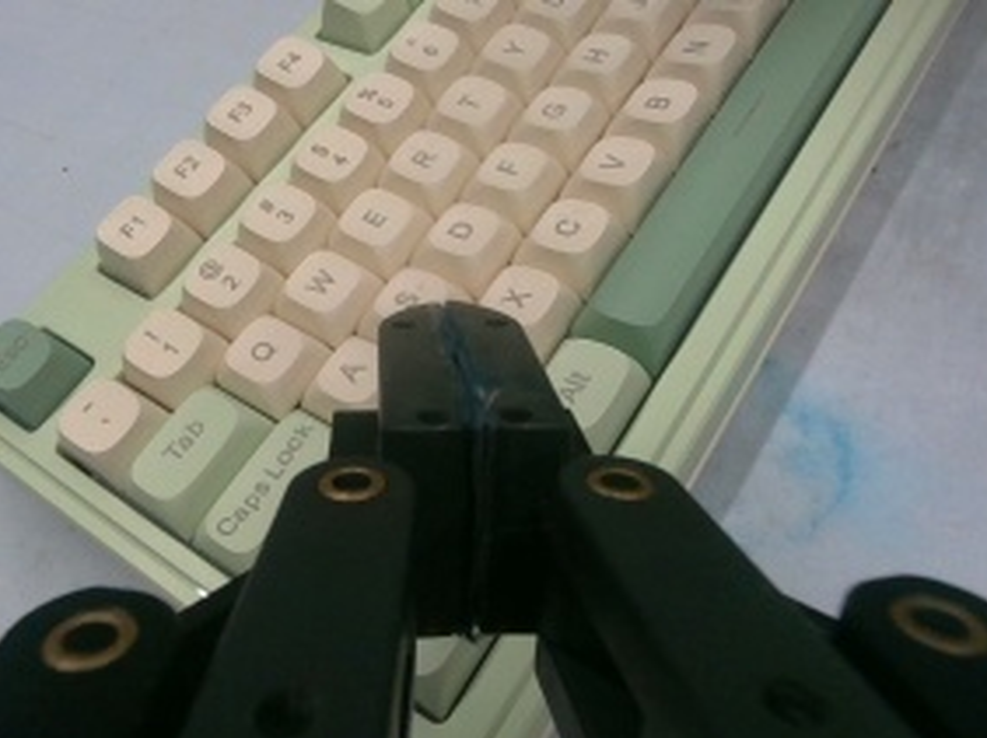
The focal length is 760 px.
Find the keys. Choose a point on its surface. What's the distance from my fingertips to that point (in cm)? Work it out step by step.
Where the fingertips would meet: pixel (436, 387), depth ~ 10.8 cm
Keys: pixel (502, 159), depth ~ 16.1 cm
Ahead = object depth - fingertip depth = 16.1 - 10.8 = 5.3 cm
Right of the fingertips ~ 1.6 cm
Down from the fingertips ~ -5.1 cm
Distance = sqrt(ahead**2 + right**2 + down**2) = sqrt(5.3**2 + 1.6**2 + (-5.1)**2) = 7.5 cm
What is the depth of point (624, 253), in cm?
14.5
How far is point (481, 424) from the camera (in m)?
0.09
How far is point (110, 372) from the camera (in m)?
0.16
